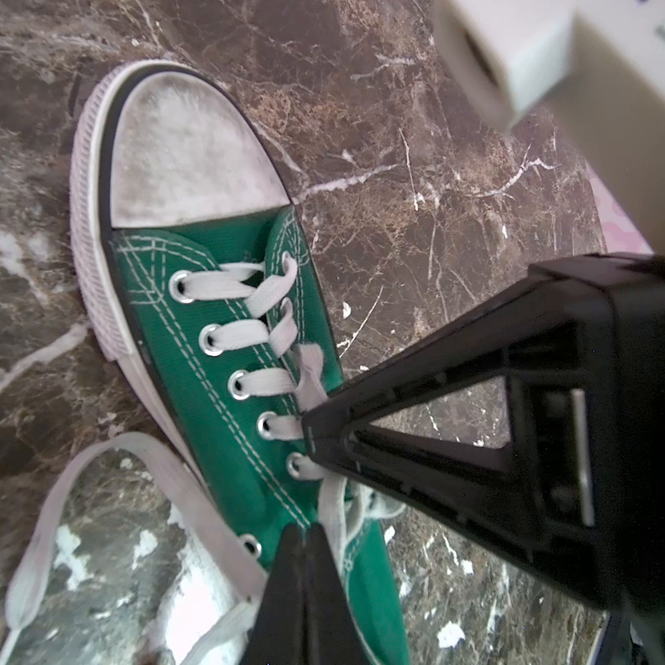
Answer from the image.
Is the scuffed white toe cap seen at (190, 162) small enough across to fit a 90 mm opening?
yes
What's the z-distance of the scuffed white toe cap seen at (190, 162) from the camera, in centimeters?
about 12.1 cm
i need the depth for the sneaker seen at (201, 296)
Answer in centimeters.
about 11.8 cm
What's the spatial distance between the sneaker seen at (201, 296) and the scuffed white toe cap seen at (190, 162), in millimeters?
about 41 mm
